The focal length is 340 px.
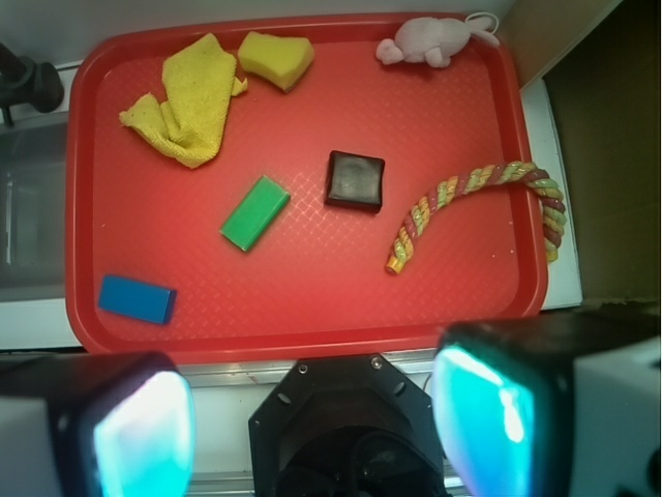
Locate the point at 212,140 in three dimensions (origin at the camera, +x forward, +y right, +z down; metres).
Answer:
(0.294, -0.089, -0.098)

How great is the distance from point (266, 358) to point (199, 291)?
0.081m

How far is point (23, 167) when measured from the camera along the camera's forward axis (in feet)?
0.988

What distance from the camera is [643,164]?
224 millimetres

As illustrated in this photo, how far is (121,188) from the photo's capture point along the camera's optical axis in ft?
0.983

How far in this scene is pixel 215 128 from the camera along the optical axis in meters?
0.295

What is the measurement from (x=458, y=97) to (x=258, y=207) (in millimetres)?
215

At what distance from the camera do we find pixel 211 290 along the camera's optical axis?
292 millimetres

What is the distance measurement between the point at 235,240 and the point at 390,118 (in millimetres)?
178

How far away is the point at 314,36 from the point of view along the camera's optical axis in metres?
0.311

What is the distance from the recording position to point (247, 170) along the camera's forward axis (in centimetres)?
30.3

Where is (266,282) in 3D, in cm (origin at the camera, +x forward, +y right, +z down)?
(29.3, -4.1, 2.5)

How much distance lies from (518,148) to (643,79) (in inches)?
4.18

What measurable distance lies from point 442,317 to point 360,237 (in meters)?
0.099

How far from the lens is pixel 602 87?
0.251 m

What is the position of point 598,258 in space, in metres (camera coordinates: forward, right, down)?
(0.279, 0.247, 0.004)

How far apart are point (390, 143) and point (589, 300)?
23.0cm

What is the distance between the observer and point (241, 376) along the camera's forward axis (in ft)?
0.931
